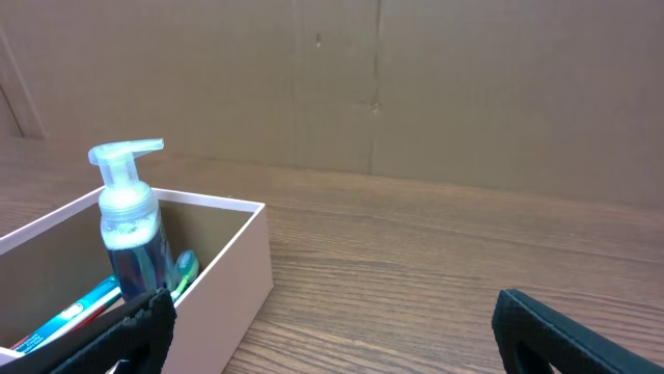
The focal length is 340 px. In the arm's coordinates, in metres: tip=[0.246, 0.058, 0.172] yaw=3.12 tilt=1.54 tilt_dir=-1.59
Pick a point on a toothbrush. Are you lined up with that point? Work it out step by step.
Toothbrush: pixel (188, 265)
Where the gripper would land if it went straight down: below the picture
Error right in the picture ≈ -0.149 m
Error up in the picture ≈ 0.211 m
Picture right, in the arm's axes = (cos(yaw), sin(yaw)) = (cos(3.12), sin(3.12)) = (-1.000, 0.022)
Picture up, in the arm's axes = (-sin(yaw), cos(yaw)) = (-0.022, -1.000)
Move = error right × picture right + error up × picture up = -0.149 × (-1.000, 0.022) + 0.211 × (-0.022, -1.000) = (0.144, -0.214) m
Target = tip + move = (0.246, 0.058) + (0.144, -0.214) = (0.390, -0.156) m
Distance to move = √(0.144² + (-0.214)²) = 0.258 m
Lined up (within 0.02 m)? 0.258 ≥ 0.02, so no
